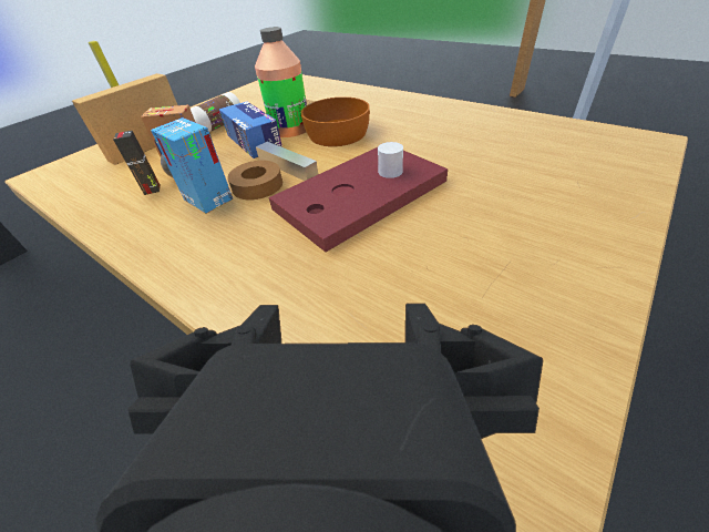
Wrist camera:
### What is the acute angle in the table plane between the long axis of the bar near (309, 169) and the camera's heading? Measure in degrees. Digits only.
44

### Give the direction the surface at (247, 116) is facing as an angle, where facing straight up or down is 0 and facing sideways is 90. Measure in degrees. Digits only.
0

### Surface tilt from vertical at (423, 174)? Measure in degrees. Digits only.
89

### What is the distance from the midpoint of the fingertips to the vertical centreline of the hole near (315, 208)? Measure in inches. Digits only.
9.1

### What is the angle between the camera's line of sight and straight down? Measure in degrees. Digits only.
46

